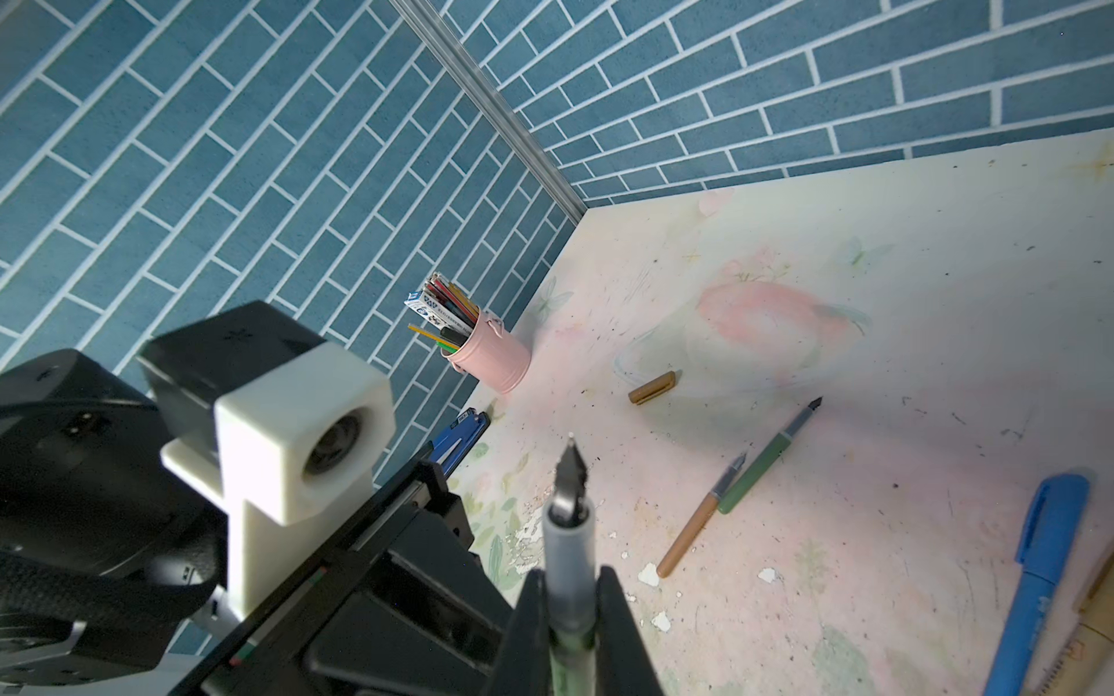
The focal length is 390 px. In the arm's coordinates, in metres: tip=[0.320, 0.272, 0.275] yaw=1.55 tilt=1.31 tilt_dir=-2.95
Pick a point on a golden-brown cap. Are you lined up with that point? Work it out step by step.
Golden-brown cap: at (651, 387)
Where the gripper would land if lowered vertically: below the picture
Offset right in the picture ≈ -0.071 m
Offset up in the picture ≈ 0.262 m
Picture right, in the arm's axes = (cos(yaw), sin(yaw)) = (cos(1.55), sin(1.55)) = (0.021, 1.000)
Picture up, in the arm's axes = (-sin(yaw), cos(yaw)) = (-1.000, 0.021)
Move = offset right · picture right + offset up · picture up = -0.071 · (0.021, 1.000) + 0.262 · (-1.000, 0.021) = (-0.263, -0.065) m
New position = tip + move = (0.320, 0.272) + (-0.263, -0.065) = (0.057, 0.207) m
Length of the move = √((-0.263)² + (-0.065)²) = 0.271 m
Lined up (within 0.02 m)? 0.271 ≥ 0.02, so no
